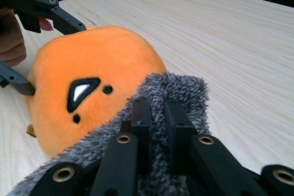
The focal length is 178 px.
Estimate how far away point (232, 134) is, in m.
0.18
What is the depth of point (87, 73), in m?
0.13
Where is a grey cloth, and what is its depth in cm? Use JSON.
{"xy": [176, 92], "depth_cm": 10.1}
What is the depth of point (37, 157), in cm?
17.8
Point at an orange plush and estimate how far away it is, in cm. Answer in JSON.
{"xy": [95, 73], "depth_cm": 13.2}
